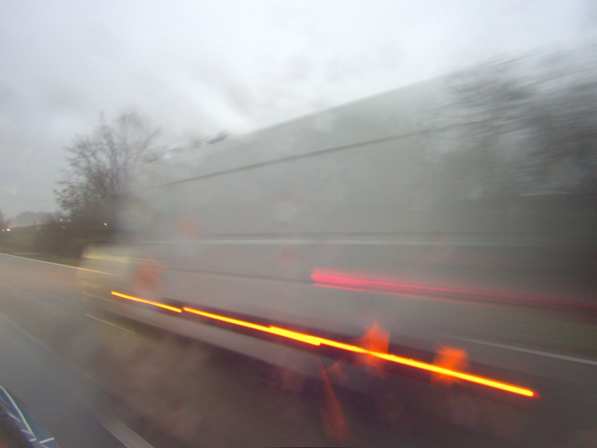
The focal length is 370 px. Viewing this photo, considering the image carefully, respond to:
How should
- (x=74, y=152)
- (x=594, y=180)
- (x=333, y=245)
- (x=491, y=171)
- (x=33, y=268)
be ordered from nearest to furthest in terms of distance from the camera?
1. (x=594, y=180)
2. (x=491, y=171)
3. (x=333, y=245)
4. (x=33, y=268)
5. (x=74, y=152)

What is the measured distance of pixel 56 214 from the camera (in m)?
37.6

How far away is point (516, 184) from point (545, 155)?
0.62ft

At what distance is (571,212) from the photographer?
1732 mm

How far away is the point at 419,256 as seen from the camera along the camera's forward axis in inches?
87.9

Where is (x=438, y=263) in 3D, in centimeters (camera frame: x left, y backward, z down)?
(-82, -216, 23)

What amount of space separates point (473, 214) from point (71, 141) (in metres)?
40.9

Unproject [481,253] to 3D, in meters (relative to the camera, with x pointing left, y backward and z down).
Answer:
(-1.00, -1.99, 0.16)

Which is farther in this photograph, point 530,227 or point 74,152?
point 74,152

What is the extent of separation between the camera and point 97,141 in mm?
34604

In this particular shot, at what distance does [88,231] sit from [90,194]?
4.04m

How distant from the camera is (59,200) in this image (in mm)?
33371

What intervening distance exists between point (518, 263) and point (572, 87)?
0.89 metres

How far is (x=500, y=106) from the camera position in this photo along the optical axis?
6.60ft

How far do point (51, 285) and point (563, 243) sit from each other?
12.2 meters

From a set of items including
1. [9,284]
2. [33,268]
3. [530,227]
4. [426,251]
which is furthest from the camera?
[33,268]

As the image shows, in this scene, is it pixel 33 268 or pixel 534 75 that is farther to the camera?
pixel 33 268

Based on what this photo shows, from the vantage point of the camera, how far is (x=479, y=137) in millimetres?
2076

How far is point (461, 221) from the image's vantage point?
205cm

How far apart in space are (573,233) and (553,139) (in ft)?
1.54

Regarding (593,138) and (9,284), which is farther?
(9,284)

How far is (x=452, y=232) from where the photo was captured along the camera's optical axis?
2088 mm

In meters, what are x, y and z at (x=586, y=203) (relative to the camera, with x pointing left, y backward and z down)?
(-1.36, -1.70, -0.09)
